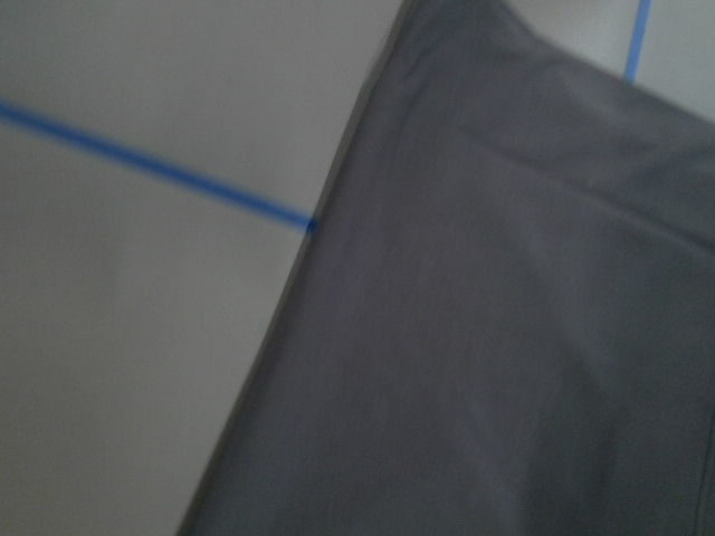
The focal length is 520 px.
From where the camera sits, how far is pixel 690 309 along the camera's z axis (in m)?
0.392

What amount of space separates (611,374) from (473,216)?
15.2 cm

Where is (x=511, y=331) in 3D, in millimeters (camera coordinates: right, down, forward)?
(103, 40, 349)

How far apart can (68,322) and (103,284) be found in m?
0.027

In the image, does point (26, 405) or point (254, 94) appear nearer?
point (26, 405)

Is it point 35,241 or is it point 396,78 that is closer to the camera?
point 35,241

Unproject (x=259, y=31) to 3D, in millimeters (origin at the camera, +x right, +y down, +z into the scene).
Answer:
(-63, -154, 335)

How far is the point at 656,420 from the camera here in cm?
37.4

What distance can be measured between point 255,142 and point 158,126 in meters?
0.058

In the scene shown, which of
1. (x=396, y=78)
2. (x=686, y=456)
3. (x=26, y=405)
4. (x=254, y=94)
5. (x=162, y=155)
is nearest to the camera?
(x=26, y=405)

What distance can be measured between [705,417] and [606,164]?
0.667ft

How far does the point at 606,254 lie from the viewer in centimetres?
37.8

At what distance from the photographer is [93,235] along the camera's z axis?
293mm

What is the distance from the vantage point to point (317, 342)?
1.032 feet

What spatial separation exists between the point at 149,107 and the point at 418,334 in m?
0.214

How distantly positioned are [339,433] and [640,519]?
230mm

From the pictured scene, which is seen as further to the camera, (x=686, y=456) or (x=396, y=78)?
(x=686, y=456)

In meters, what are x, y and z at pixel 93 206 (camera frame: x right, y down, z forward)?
(-0.150, -0.037, 0.294)

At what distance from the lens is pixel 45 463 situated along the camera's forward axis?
277mm

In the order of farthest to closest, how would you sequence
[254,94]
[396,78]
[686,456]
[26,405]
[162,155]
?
[686,456] > [396,78] > [254,94] > [162,155] > [26,405]

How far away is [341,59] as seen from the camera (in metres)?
0.346

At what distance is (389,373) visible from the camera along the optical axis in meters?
0.322

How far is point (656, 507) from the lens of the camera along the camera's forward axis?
0.368 meters
